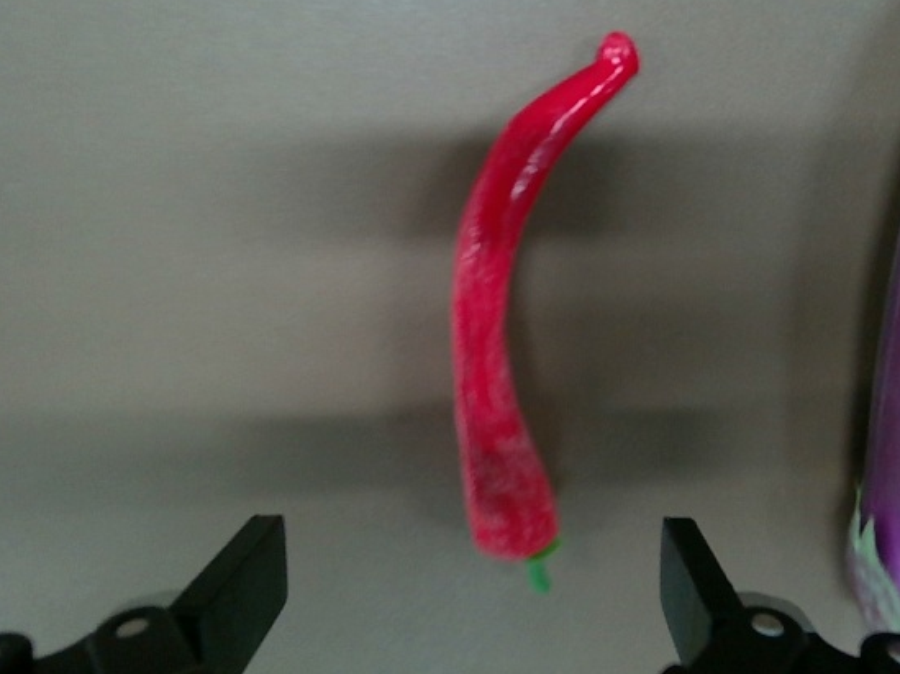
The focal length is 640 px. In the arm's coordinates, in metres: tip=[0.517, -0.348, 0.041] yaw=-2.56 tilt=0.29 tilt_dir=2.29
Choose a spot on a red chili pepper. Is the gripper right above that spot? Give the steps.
Red chili pepper: at (512, 512)
Spot straight below the gripper: (476, 453)
Offset right in the image ≈ 0.010 m
Offset up in the image ≈ -0.022 m
Image right, in the arm's axes = (cos(yaw), sin(yaw)) = (cos(-2.56), sin(-2.56)) = (-0.836, -0.549)
Image up, in the arm's axes = (-sin(yaw), cos(yaw)) = (0.549, -0.836)
Move = offset right × image right + offset up × image up = 0.010 × (-0.836, -0.549) + (-0.022) × (0.549, -0.836) = (-0.020, 0.013) m
New position = tip + move = (0.517, -0.348) + (-0.020, 0.013) = (0.497, -0.335) m
Length of the move = √((-0.020)² + 0.013²) = 0.024 m
Lined up (within 0.02 m)? 0.024 ≥ 0.02, so no
